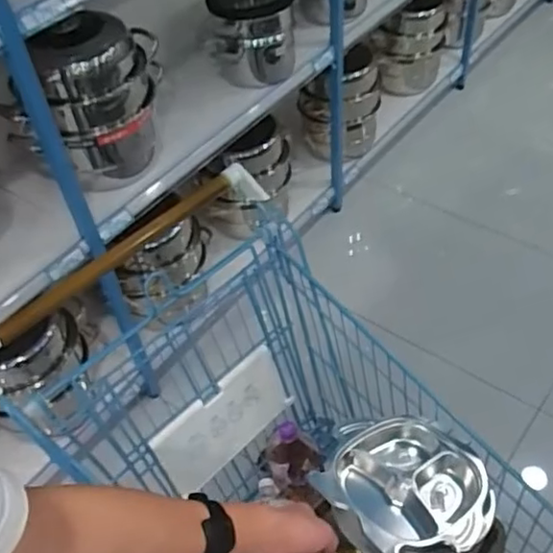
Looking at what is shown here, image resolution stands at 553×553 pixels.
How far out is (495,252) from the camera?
2.322 meters

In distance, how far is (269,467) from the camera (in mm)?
1122

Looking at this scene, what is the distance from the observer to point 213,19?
60.57 inches

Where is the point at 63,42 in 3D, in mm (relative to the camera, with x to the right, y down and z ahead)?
(-425, -464, 1303)

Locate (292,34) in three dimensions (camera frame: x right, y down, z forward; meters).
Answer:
(0.045, -0.630, 1.693)

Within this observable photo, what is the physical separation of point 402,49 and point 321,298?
1.540 metres

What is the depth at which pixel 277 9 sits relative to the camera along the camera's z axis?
1578mm

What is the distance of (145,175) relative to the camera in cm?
150.1

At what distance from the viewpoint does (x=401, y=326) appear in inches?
97.09

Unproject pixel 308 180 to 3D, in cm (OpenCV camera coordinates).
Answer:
(11.4, -32.4, 218.1)

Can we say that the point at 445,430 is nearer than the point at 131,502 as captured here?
No

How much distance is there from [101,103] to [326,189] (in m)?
1.014

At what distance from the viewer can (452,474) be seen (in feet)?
2.860

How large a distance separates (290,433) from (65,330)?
704 mm

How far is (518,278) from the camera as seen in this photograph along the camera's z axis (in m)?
2.206

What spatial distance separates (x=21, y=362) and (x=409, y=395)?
2.931ft

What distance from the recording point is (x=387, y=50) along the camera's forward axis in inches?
88.25

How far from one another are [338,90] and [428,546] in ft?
5.088

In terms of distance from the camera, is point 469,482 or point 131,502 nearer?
point 131,502

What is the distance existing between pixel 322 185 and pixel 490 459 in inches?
55.84
